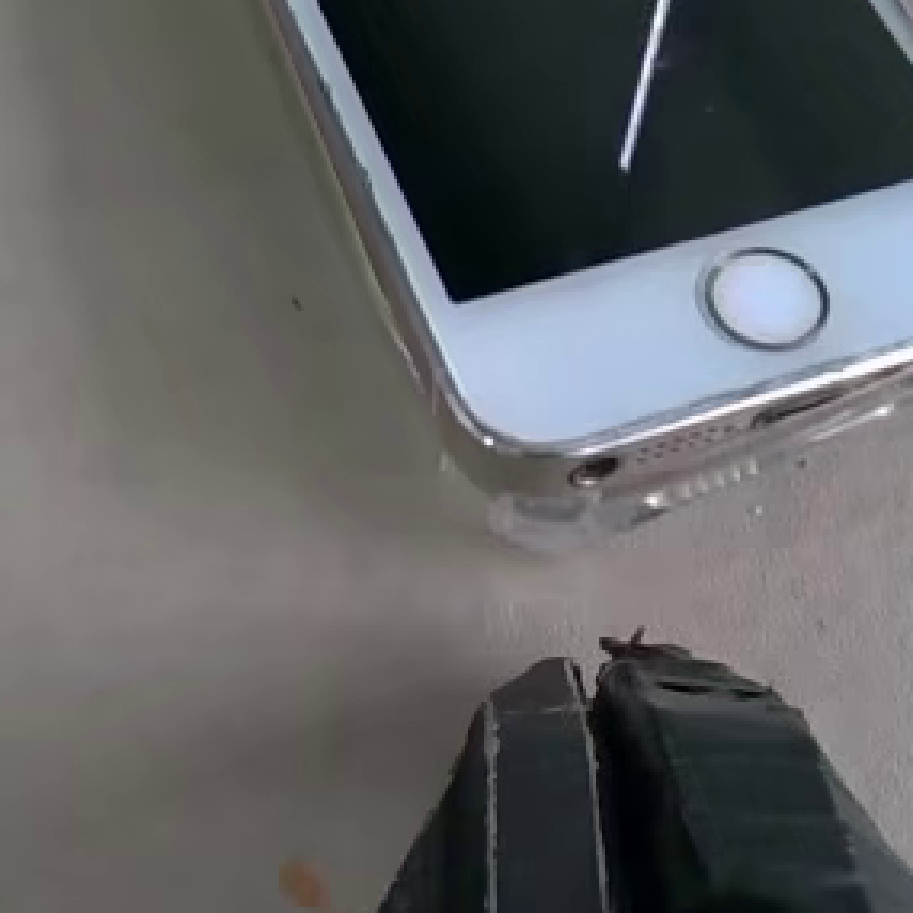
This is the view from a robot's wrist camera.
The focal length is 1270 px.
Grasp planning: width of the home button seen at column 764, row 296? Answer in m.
The breadth of the home button seen at column 764, row 296 is about 0.011 m.
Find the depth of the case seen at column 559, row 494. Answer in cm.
The estimated depth of the case seen at column 559, row 494 from the camera is 10.7 cm.
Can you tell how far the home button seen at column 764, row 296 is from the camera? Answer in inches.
The distance from the camera to the home button seen at column 764, row 296 is 4.3 in.
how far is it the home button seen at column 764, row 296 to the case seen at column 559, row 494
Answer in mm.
The segment joining the home button seen at column 764, row 296 and the case seen at column 559, row 494 has a length of 25 mm.
